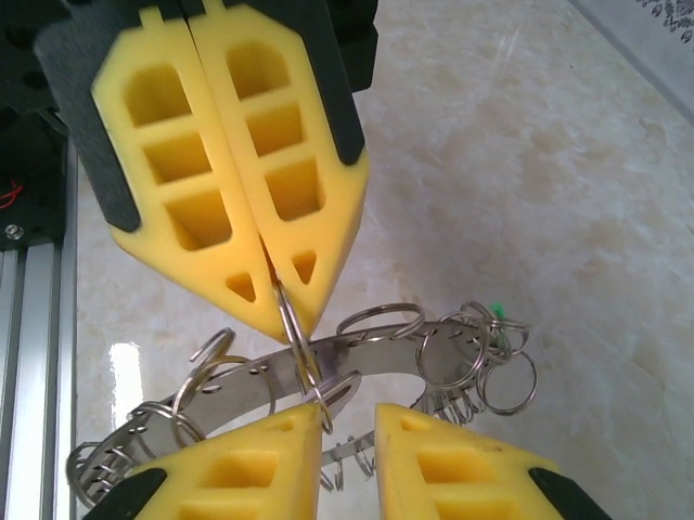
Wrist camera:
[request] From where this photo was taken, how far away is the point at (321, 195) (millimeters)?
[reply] ~88 mm
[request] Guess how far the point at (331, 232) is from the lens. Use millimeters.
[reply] ~84 mm
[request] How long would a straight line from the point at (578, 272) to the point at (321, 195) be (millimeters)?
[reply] ~385 mm
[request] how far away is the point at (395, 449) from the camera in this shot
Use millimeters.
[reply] ~70 mm
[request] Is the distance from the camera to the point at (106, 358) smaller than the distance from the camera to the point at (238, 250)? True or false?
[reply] False
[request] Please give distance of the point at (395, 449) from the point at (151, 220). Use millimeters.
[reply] ~59 mm
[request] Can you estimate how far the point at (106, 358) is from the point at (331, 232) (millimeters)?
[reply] ~321 mm
